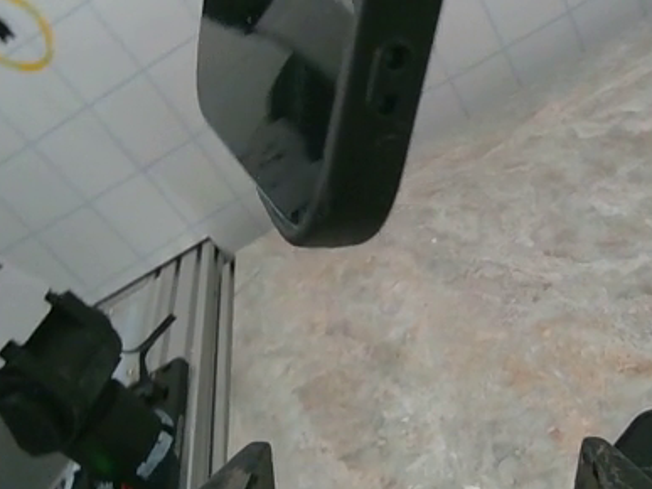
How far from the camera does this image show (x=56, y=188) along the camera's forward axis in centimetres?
75.7

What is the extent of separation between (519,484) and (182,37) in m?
0.55

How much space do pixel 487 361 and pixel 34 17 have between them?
0.54 m

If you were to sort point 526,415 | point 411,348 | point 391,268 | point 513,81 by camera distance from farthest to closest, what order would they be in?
point 513,81
point 391,268
point 411,348
point 526,415

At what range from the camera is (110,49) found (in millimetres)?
691

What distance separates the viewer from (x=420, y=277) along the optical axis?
1.736 feet

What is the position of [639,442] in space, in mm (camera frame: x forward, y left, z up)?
(312, -156, -99)

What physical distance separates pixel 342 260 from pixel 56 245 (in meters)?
0.37

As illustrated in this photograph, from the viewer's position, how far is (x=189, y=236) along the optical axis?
0.81 metres

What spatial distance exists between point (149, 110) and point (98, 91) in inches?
2.03

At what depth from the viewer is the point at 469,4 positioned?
700mm

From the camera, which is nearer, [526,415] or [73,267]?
[526,415]

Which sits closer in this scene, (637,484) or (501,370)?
(637,484)

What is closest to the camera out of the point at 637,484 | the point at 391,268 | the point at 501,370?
the point at 637,484

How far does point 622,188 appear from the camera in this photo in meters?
0.47

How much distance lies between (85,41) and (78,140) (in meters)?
0.11

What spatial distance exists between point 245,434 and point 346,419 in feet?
0.30

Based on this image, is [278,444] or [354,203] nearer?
[354,203]

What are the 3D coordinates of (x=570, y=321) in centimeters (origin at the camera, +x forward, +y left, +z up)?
(40.7, -15.6, -4.9)

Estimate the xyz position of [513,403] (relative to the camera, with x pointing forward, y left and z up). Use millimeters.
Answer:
(384, -112, -95)

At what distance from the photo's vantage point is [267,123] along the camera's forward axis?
104 millimetres

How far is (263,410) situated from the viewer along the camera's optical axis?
511mm

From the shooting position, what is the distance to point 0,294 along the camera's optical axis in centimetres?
44.8
